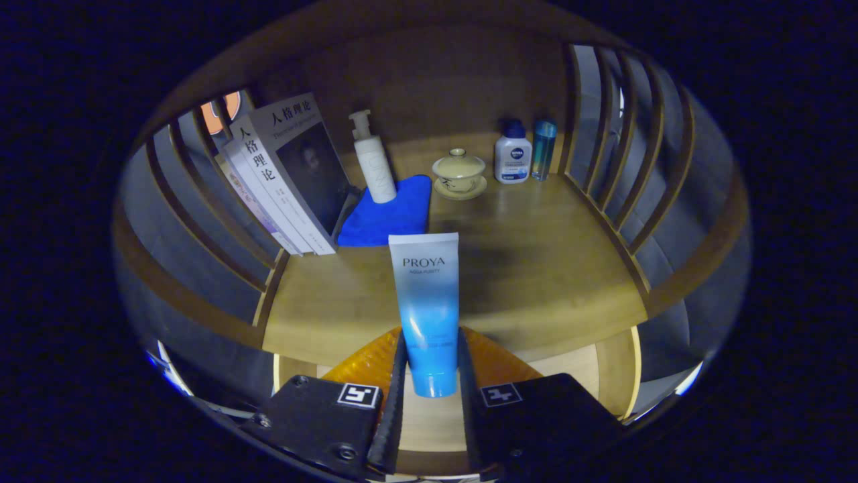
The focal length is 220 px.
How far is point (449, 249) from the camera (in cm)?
12.0
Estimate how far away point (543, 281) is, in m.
0.219
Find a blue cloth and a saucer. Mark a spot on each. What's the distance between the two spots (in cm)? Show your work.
Blue cloth: at (397, 217), depth: about 29.6 cm
Saucer: at (460, 196), depth: about 32.0 cm
Difference in the image plane: about 9.8 cm
Depth difference = 32.0 - 29.6 = 2.4 cm
Distance = sqrt(difference in the image plane^2 + depth difference^2) = sqrt(9.8^2 + 2.4^2) = 10.1 cm
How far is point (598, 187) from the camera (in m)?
0.254
